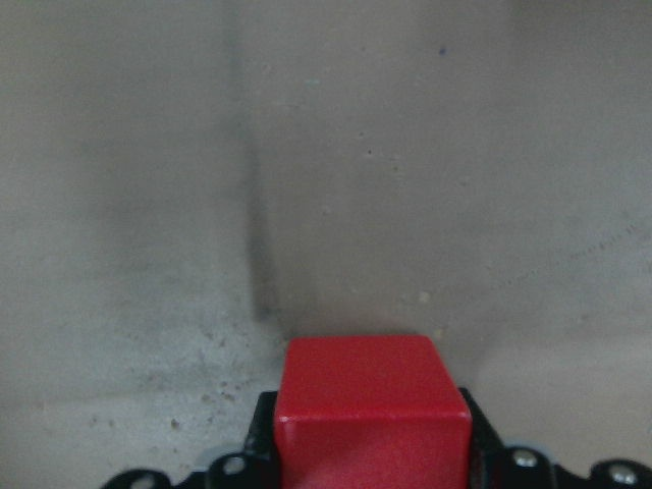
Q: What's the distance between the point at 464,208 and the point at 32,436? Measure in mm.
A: 171mm
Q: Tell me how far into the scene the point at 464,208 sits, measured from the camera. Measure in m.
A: 0.153m
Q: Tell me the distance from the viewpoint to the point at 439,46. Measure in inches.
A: 5.6in
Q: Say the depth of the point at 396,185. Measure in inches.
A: 5.9in
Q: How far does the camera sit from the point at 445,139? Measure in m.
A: 0.148m
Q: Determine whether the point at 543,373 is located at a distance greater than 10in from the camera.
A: no
